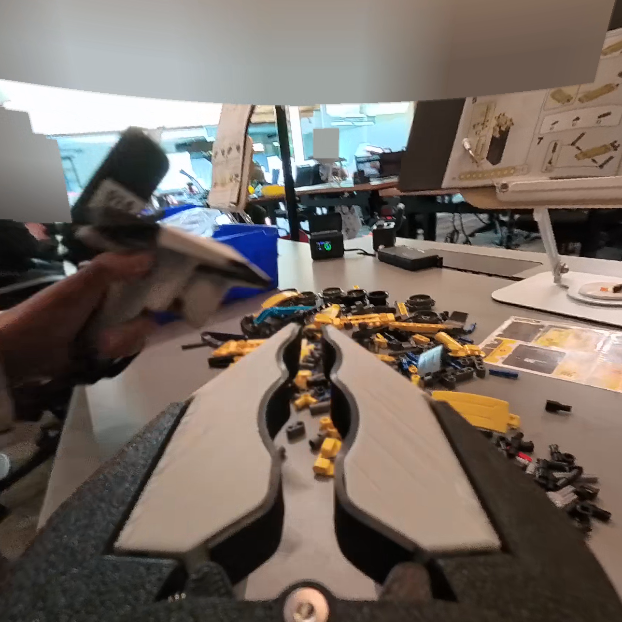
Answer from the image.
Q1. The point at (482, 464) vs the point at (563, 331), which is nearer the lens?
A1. the point at (482, 464)

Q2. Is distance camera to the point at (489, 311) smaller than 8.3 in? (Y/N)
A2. N

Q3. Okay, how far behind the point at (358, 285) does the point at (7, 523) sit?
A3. 21.0 in

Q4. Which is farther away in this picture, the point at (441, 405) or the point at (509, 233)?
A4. the point at (509, 233)

